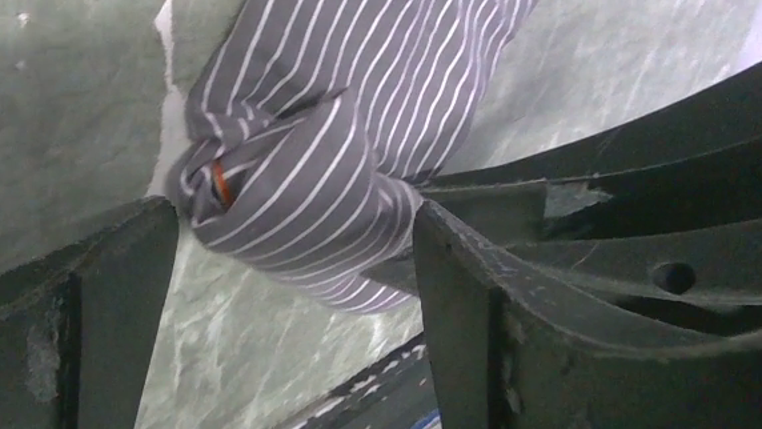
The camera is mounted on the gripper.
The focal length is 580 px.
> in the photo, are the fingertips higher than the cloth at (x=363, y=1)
no
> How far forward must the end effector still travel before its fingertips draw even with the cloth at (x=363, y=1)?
about 5.1 centimetres
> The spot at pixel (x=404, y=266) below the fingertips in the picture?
yes
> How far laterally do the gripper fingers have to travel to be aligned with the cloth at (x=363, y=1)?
2.0 centimetres right
